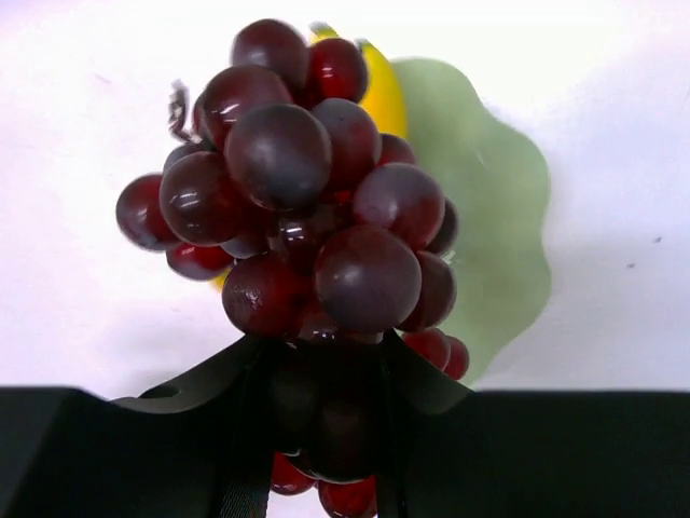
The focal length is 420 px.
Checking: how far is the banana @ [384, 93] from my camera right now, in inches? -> 8.8 inches.
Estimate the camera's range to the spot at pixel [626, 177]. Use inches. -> 10.1 inches.
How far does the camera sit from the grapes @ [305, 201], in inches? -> 3.9 inches.
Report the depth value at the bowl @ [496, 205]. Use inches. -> 11.0 inches.
